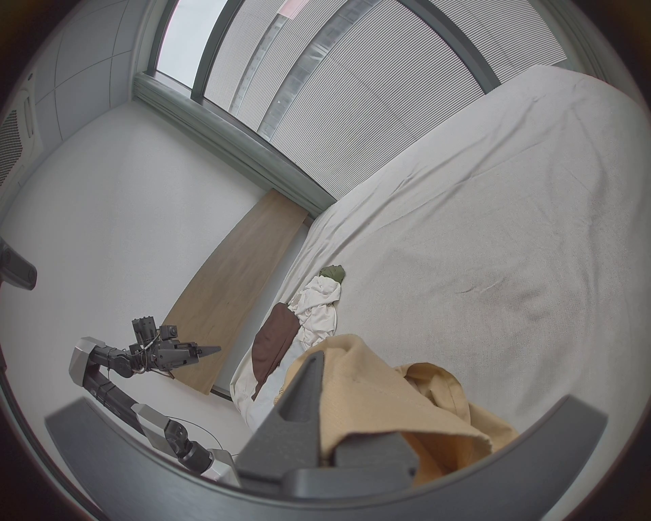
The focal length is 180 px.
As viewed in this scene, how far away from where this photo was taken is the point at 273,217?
4.336ft

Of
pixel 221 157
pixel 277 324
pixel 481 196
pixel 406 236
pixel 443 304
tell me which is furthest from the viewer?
pixel 221 157

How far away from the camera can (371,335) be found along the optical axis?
355 millimetres

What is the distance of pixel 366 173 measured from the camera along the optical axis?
1192mm

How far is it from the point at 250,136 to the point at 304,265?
3.693ft

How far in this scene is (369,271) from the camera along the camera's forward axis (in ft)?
1.623

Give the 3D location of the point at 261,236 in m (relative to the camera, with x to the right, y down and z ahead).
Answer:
(-0.453, -0.178, 1.204)

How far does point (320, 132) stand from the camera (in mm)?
1074

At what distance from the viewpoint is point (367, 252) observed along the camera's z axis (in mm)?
559

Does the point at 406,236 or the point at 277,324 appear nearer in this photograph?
the point at 406,236

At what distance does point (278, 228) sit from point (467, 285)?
1.248 metres

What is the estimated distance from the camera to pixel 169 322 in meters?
0.713

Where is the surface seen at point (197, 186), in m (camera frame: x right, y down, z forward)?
(-0.967, -0.564, 1.088)

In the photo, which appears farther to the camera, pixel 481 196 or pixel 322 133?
pixel 322 133

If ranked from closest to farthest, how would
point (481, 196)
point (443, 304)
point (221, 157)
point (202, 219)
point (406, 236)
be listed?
point (443, 304) → point (481, 196) → point (406, 236) → point (202, 219) → point (221, 157)

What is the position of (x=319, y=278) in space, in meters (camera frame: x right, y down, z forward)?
(-0.018, 0.062, 0.643)

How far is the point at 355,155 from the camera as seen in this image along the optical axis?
112.6cm

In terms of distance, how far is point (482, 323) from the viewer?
7.50 inches

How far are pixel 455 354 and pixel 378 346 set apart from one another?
0.502 feet

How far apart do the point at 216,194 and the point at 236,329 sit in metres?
0.994

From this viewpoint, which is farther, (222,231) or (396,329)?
(222,231)

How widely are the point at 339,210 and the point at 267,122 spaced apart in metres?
0.921

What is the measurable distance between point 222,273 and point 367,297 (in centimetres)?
90.2
